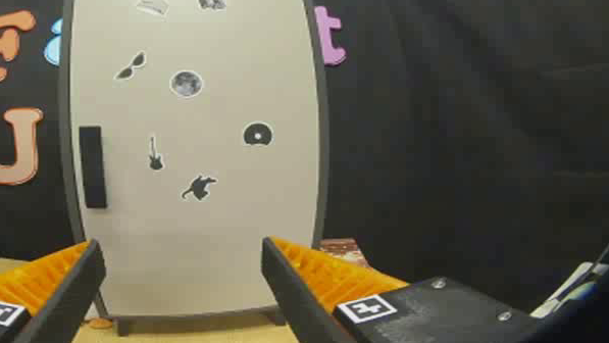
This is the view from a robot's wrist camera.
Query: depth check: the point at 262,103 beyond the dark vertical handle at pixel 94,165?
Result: Yes.
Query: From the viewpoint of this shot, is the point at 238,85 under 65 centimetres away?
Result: Yes.
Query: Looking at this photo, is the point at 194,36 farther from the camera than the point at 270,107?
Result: No.
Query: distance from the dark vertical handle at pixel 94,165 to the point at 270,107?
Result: Roughly 29.3 centimetres.
